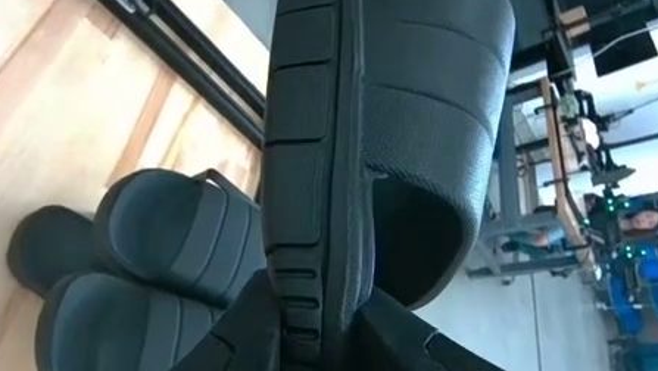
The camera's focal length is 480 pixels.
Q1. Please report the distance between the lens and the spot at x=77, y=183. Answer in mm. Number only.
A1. 468

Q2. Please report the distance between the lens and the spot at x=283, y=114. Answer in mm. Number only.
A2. 93

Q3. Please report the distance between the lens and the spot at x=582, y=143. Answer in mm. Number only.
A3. 3523

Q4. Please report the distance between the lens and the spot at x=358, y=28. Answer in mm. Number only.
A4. 96

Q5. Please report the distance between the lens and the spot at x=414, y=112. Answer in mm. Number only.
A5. 106

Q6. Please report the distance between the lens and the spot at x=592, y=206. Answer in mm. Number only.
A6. 3347

